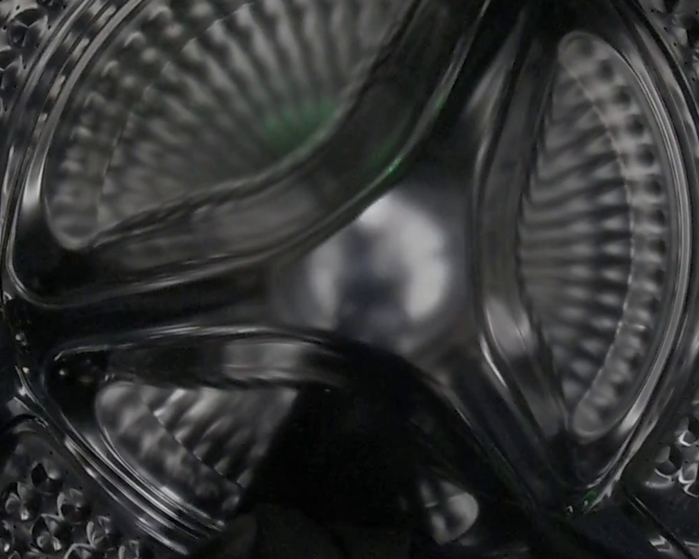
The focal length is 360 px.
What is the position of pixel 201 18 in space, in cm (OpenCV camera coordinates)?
(-8.5, -14.8, 17.6)

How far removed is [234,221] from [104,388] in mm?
155

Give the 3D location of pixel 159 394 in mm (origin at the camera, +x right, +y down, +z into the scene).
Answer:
(-125, 71, 213)

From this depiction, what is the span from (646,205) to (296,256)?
0.258 metres

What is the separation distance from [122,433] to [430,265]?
0.229 m

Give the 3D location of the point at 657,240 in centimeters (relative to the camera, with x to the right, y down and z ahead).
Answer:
(23.5, -3.8, 21.9)

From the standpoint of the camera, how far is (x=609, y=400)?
0.743 feet

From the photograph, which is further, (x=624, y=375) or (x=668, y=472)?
(x=624, y=375)

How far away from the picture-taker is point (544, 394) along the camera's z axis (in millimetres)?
205

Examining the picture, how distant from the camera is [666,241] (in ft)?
0.712

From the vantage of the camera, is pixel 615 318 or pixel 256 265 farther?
pixel 615 318

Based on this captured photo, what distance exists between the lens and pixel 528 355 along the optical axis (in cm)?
19.6

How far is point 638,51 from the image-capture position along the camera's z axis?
18.7 cm

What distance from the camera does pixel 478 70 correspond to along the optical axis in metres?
0.151

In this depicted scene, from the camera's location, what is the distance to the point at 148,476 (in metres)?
0.212

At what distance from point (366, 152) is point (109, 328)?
7.12 inches

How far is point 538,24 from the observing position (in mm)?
179

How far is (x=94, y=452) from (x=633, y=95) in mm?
465

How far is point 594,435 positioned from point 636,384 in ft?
0.179

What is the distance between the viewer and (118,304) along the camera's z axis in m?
0.197
